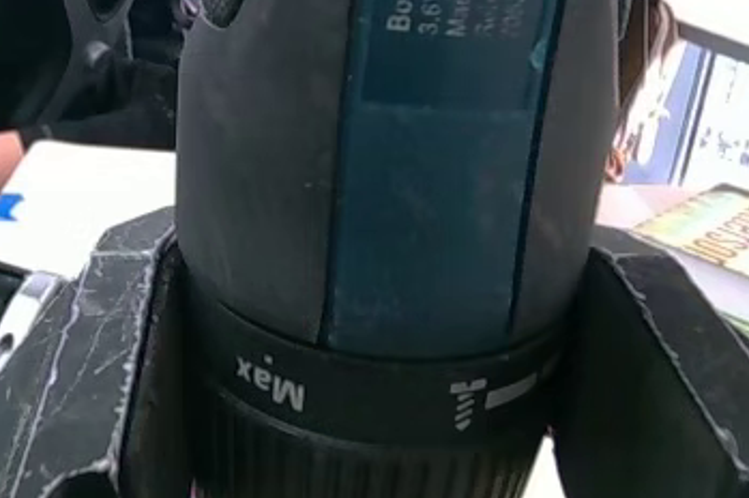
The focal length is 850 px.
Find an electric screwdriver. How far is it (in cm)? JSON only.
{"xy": [395, 84], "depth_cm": 6.1}
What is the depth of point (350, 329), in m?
0.067
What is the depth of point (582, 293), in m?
0.078
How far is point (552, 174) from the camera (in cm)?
6.6
